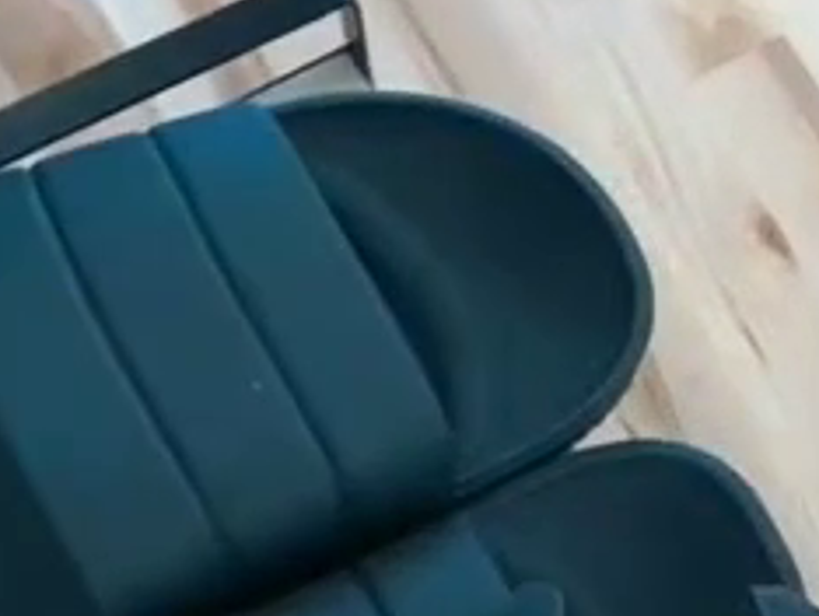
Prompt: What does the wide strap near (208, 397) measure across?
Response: approximately 65 millimeters

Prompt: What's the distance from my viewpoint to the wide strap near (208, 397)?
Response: approximately 188 millimeters

